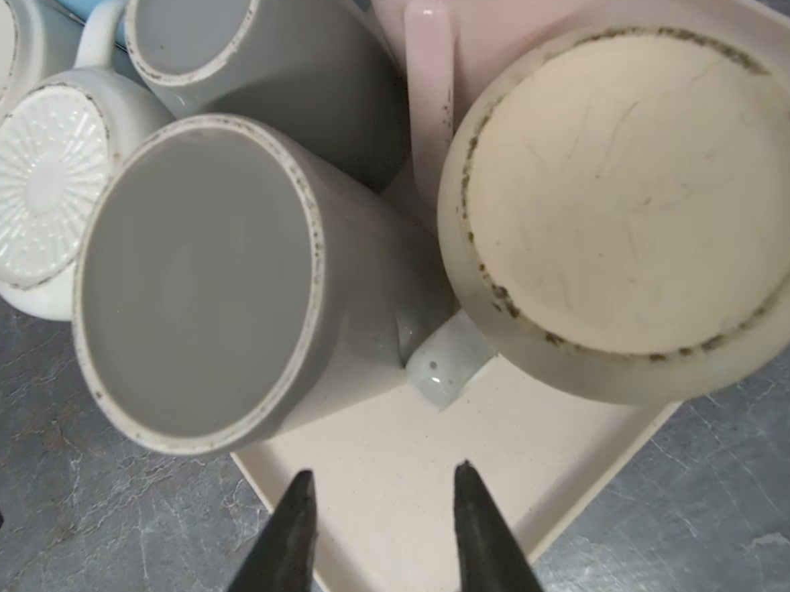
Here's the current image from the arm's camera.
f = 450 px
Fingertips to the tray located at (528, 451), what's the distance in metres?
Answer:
Around 0.104 m to the tray located at (528, 451).
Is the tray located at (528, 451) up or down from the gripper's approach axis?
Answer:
The gripper should go down.
